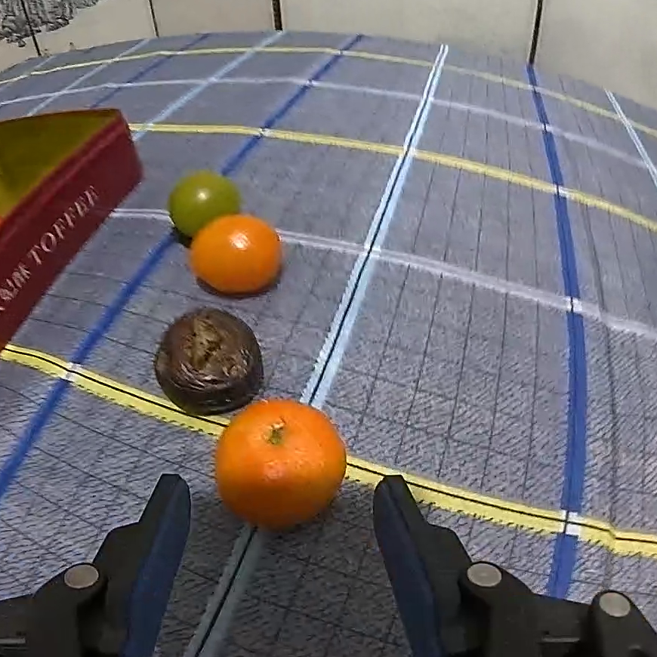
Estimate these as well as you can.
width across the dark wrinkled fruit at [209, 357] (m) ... 0.039
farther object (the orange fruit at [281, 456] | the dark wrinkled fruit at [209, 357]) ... dark wrinkled fruit
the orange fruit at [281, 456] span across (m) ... 0.039
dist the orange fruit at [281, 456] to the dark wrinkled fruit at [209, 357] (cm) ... 5.1
